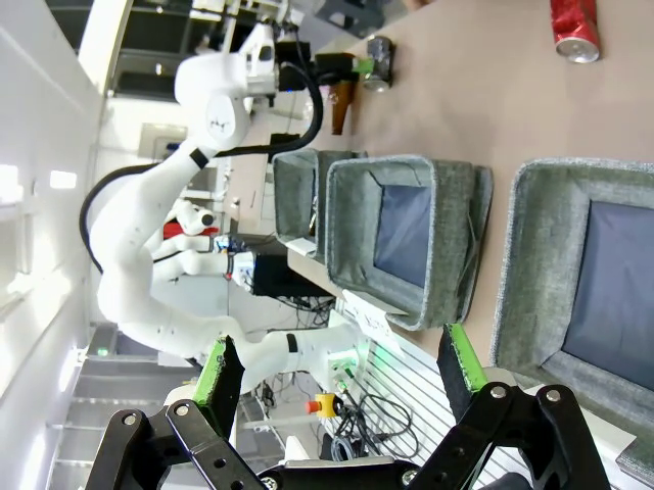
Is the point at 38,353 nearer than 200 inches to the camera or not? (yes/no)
yes

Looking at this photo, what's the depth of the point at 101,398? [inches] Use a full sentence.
In this image, the depth of the point at 101,398 is roughly 138.7 inches.

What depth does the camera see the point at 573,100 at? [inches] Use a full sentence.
In camera coordinates, the point at 573,100 has a depth of 12.9 inches.

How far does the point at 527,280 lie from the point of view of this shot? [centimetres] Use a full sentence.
Along the camera's viewing axis, the point at 527,280 is 34.2 centimetres out.

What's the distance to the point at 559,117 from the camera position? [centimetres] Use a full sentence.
The z-distance from the camera to the point at 559,117 is 34.8 centimetres.

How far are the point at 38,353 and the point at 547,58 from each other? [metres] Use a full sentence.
The point at 38,353 and the point at 547,58 sit about 4.104 metres from each other.

